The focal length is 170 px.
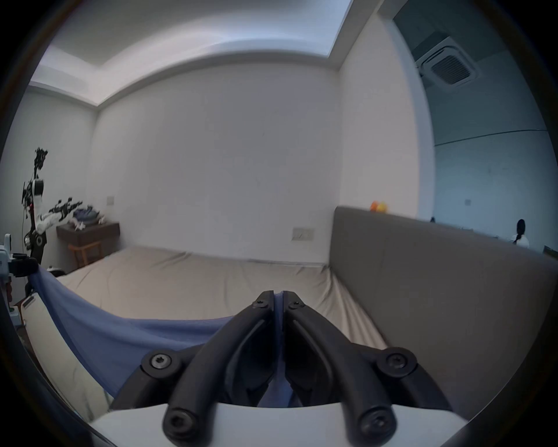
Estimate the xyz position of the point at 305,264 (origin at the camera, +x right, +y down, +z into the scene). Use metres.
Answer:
(0.220, 0.342, 1.339)

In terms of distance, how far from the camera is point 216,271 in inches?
43.19

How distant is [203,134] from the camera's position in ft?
3.89

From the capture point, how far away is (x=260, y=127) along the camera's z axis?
1.20 meters

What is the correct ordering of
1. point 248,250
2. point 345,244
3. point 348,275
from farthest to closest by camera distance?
point 248,250
point 345,244
point 348,275

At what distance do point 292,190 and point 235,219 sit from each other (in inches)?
20.45

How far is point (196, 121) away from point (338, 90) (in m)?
1.32

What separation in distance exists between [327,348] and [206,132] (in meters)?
1.54

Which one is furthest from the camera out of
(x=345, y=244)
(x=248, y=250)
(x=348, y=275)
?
(x=248, y=250)

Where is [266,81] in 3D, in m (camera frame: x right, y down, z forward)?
(-0.116, -1.272, 1.117)

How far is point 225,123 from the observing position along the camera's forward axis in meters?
1.18

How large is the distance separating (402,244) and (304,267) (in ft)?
2.84

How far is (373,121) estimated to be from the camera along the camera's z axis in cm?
73.6

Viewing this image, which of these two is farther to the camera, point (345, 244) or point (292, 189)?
point (292, 189)

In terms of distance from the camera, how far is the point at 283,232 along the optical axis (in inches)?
52.89

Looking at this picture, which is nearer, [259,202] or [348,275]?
[348,275]

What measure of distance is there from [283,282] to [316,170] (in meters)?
0.88

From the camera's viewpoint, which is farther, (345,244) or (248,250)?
(248,250)

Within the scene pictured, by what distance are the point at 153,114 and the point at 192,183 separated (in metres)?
0.95

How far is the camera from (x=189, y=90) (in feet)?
3.58

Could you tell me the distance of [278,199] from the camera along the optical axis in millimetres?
1300

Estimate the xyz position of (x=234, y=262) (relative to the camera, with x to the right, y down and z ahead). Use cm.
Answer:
(-36.3, 31.2, 129.0)

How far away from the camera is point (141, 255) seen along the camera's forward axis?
1.11 metres
